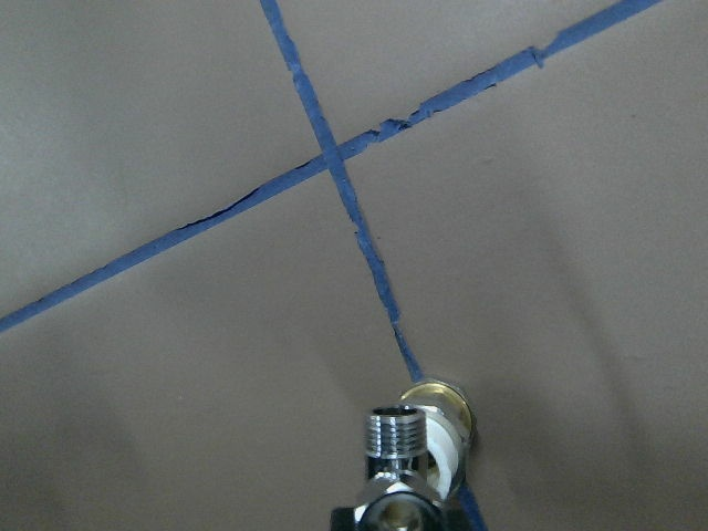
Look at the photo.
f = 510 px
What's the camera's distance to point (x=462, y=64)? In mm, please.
285 mm

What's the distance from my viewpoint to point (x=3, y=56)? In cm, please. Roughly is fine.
39 cm

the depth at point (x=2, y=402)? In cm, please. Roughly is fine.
38 cm

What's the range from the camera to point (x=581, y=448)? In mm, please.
264 mm

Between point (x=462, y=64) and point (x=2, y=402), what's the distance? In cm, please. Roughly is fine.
40 cm

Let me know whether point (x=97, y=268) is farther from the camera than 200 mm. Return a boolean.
True

